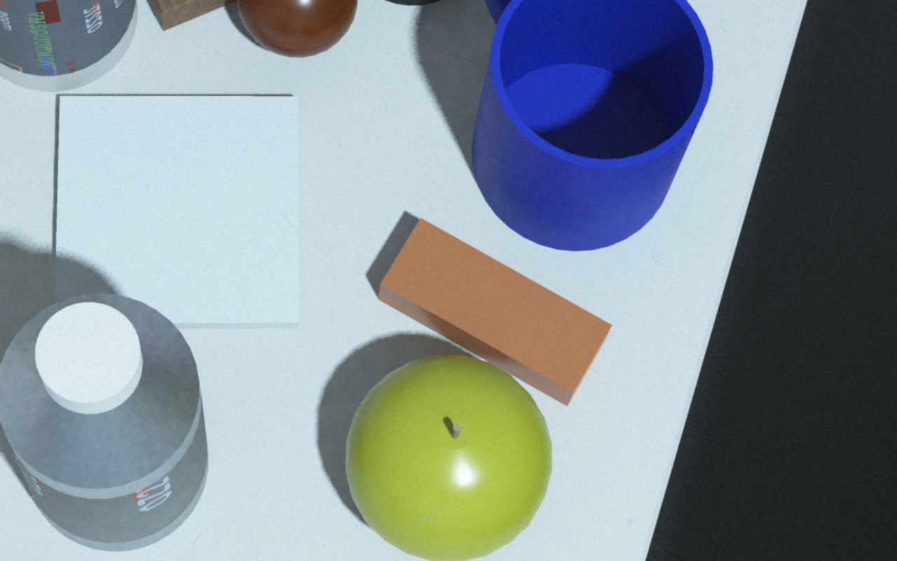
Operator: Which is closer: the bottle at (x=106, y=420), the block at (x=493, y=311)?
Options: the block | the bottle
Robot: the bottle
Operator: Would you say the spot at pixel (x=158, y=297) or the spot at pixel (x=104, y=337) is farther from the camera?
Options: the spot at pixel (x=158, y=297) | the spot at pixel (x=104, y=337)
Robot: the spot at pixel (x=158, y=297)
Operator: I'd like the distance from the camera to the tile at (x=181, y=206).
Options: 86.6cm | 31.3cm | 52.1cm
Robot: 86.6cm
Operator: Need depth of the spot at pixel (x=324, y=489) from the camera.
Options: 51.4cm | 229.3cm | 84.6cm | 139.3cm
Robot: 84.6cm
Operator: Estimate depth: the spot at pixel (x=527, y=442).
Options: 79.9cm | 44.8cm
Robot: 79.9cm
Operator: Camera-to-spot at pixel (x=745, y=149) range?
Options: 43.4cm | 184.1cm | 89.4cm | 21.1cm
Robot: 89.4cm
